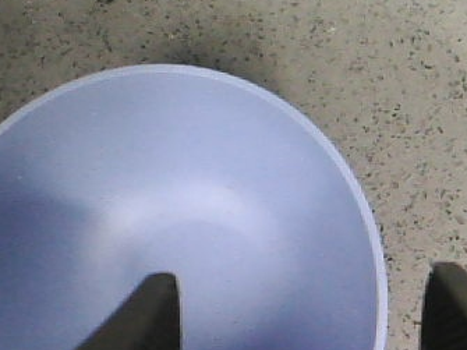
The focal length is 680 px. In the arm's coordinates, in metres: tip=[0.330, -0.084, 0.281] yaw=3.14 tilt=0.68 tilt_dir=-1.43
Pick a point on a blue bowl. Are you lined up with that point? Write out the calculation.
Blue bowl: at (131, 173)
Where the gripper would land, going straight down: (351, 333)
Gap right in the picture ~ -0.086 m
Gap up in the picture ~ 0.066 m
Picture right, in the arm's axes = (cos(yaw), sin(yaw)) = (cos(3.14), sin(3.14)) = (-1.000, 0.002)
Picture up, in the arm's axes = (-sin(yaw), cos(yaw)) = (-0.002, -1.000)
Move = gap right * picture right + gap up * picture up = -0.086 * (-1.000, 0.002) + 0.066 * (-0.002, -1.000) = (0.086, -0.066) m
New position = tip + move = (0.330, -0.084) + (0.086, -0.066) = (0.416, -0.150) m
Distance to move = sqrt(0.086**2 + (-0.066)**2) = 0.108 m
Lined up (within 0.02 m)? 0.108 >= 0.02, so no
